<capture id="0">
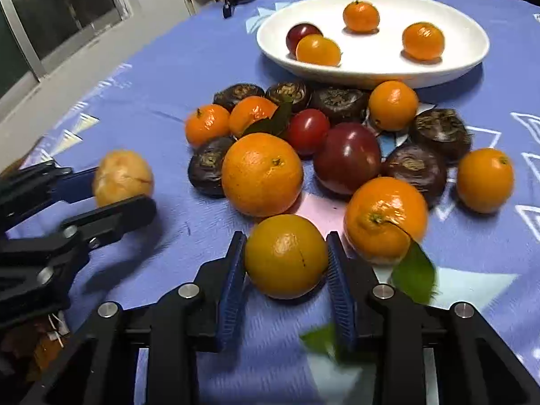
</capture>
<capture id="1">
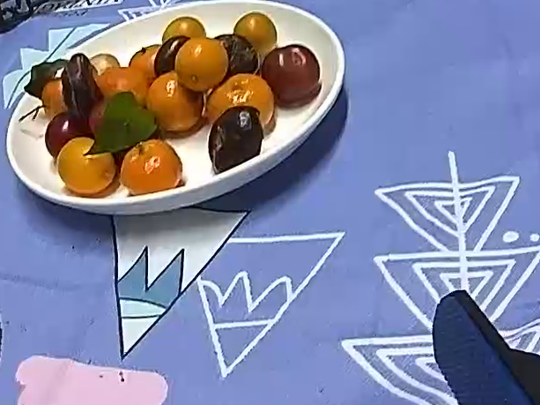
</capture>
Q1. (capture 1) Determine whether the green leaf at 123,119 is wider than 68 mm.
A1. no

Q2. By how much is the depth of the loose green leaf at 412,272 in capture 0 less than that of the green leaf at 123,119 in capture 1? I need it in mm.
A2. 243 mm

